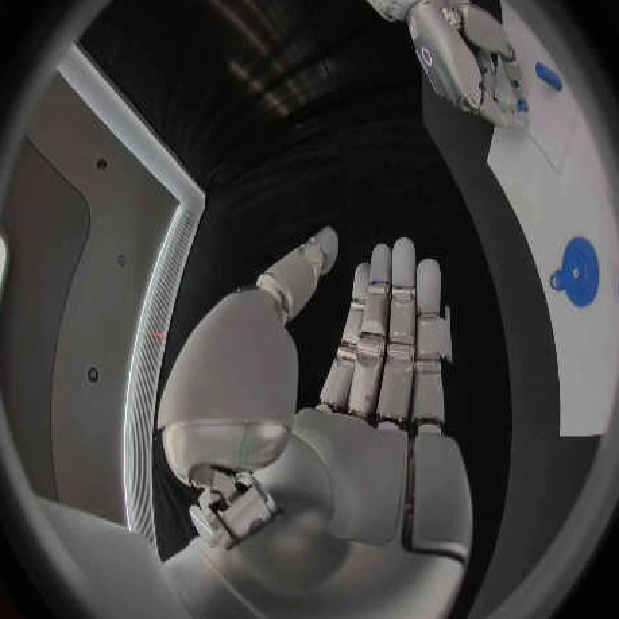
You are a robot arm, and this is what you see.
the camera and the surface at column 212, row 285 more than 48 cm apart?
yes
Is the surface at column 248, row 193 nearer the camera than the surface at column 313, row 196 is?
no
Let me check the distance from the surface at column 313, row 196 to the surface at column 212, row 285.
75.9 cm
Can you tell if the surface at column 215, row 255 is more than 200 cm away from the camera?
no
